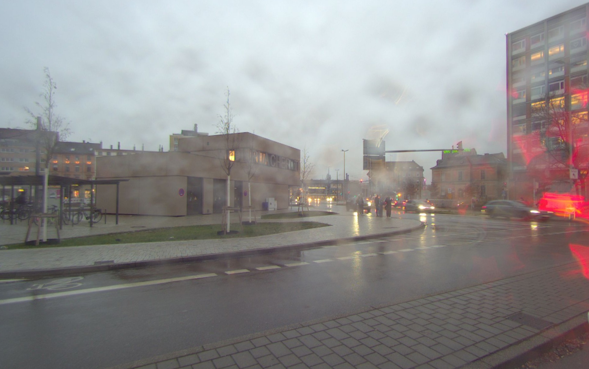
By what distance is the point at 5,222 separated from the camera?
16.9 metres

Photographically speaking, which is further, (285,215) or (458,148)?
(458,148)

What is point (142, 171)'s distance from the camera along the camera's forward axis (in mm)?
24198

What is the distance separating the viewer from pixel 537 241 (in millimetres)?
24891

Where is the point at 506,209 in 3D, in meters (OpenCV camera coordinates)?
(16.52, 1.85, 24.76)

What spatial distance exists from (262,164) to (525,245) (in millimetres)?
24427

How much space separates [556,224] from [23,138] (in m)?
32.5

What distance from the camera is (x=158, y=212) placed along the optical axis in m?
23.8

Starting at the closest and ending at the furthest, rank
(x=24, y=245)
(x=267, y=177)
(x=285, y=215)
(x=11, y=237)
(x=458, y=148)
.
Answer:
(x=24, y=245) < (x=11, y=237) < (x=285, y=215) < (x=458, y=148) < (x=267, y=177)

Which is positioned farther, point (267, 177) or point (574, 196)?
point (267, 177)

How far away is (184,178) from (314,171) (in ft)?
33.2

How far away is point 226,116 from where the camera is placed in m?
13.5

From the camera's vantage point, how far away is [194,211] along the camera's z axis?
2492 centimetres

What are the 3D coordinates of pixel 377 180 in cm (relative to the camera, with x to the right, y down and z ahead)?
(680, -32, 2601)

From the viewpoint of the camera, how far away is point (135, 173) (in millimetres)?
24655

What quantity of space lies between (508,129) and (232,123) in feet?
259

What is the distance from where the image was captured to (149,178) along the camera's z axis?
2394cm

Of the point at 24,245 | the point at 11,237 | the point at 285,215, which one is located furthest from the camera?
the point at 285,215

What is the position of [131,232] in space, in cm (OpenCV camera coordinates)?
(-749, 213, 1468)

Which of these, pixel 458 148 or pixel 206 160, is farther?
pixel 458 148

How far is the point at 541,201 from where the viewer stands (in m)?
25.2

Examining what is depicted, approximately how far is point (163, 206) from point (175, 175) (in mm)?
2337

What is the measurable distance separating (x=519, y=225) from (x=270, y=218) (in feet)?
66.6
